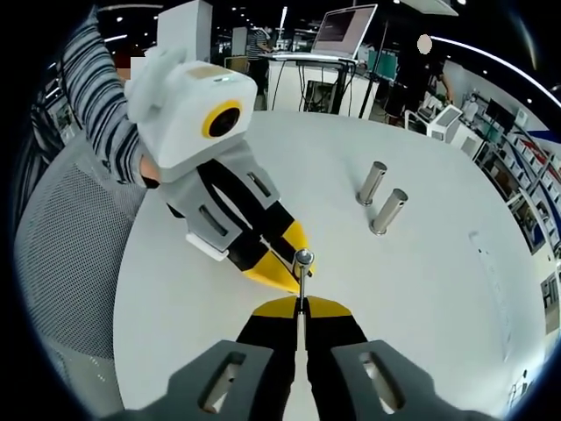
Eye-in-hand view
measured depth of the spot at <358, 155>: 13.5 inches.
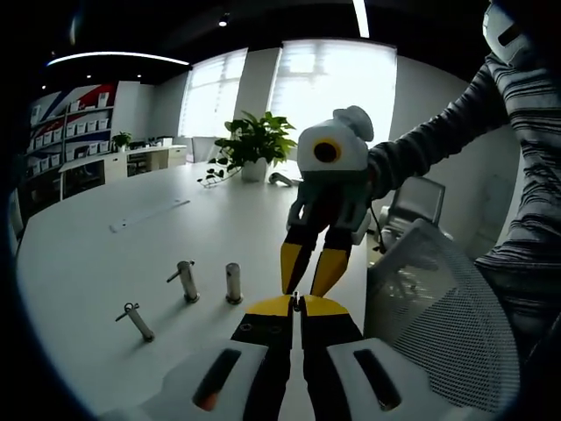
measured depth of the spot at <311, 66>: 83.6 inches.
